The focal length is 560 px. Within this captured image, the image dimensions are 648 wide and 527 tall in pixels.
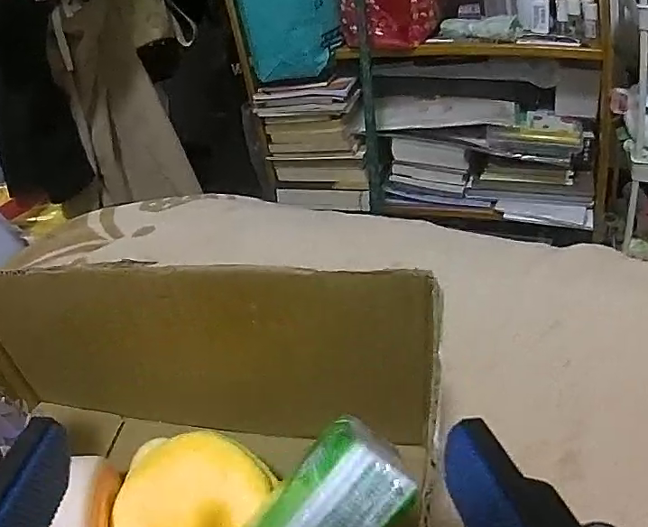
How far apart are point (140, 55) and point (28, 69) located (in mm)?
230

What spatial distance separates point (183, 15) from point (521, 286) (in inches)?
38.40

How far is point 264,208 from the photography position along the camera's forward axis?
1.709 feet

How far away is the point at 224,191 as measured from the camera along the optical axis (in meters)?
1.236

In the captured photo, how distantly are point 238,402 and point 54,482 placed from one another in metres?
0.175

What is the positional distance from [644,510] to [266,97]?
37.91 inches

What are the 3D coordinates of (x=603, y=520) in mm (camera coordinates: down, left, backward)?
(116, -133, -215)

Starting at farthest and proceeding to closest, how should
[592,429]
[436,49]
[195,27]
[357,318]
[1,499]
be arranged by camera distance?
1. [195,27]
2. [436,49]
3. [592,429]
4. [357,318]
5. [1,499]

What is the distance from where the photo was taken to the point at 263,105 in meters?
1.048

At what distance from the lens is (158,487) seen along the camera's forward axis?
0.210 meters

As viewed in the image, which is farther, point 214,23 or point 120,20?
point 214,23

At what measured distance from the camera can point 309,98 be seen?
1011mm

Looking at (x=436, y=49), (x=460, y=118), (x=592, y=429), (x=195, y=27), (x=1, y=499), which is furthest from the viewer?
(x=195, y=27)

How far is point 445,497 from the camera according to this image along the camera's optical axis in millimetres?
243

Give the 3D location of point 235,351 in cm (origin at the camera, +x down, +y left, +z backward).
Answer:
(3.8, 3.8, -23.9)

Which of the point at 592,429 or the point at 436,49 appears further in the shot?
the point at 436,49

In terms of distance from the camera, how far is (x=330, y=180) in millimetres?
1114

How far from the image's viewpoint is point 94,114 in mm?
1036

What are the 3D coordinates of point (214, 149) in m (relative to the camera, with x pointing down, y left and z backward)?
(-0.248, 0.234, -1.173)

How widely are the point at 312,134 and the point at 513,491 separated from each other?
1.020 metres

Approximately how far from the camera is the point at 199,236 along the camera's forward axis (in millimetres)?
485

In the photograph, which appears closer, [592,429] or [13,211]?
[592,429]

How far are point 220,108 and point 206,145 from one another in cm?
8.6
